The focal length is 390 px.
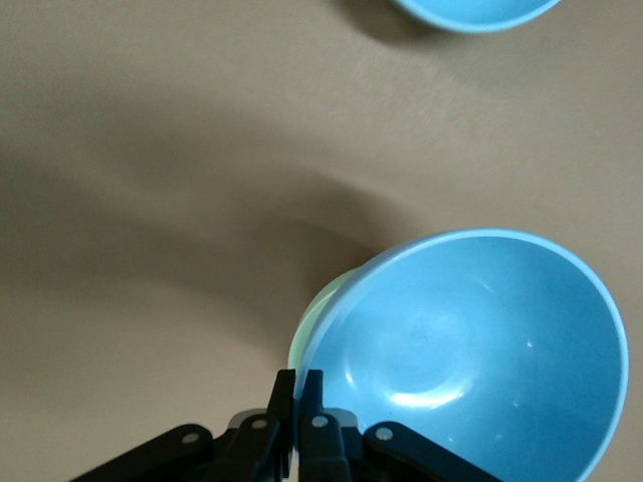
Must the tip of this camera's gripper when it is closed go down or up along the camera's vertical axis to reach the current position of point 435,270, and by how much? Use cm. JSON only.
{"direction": "up", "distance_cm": 5.1}

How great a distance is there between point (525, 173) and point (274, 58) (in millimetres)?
188

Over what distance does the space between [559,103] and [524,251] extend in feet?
0.538

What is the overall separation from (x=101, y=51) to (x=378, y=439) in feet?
0.820

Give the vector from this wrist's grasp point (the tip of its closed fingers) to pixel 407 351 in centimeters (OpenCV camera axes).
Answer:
(5.0, -1.1, 2.1)

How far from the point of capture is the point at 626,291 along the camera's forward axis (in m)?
0.318

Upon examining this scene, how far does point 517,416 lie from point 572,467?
0.081 ft

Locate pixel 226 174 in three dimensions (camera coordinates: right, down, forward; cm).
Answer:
(-6.4, -4.7, 25.6)

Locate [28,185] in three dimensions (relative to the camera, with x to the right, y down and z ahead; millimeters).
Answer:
(-188, -38, 245)

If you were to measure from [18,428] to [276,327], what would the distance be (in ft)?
0.728

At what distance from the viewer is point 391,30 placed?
0.236 m

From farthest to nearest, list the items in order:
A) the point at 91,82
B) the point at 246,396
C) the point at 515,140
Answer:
the point at 246,396 → the point at 515,140 → the point at 91,82

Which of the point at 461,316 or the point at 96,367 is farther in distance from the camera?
the point at 96,367

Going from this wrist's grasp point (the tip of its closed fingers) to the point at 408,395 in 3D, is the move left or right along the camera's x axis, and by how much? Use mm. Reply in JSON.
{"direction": "right", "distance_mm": 50}

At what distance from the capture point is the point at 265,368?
311 mm

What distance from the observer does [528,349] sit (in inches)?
6.68

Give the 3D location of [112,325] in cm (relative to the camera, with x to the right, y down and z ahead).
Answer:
(-15.7, 5.9, 28.5)

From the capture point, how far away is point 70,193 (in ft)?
0.820

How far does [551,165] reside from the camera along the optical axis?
0.275 meters

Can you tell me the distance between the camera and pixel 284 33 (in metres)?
0.231

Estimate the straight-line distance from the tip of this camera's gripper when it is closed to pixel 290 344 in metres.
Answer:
0.120

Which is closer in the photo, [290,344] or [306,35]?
[306,35]

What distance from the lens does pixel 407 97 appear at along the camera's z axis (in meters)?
0.250

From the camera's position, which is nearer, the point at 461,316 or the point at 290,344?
the point at 461,316

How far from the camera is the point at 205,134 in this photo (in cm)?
24.6

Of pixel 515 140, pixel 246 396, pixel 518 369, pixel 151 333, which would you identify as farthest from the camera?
pixel 246 396

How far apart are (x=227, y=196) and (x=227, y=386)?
156 mm
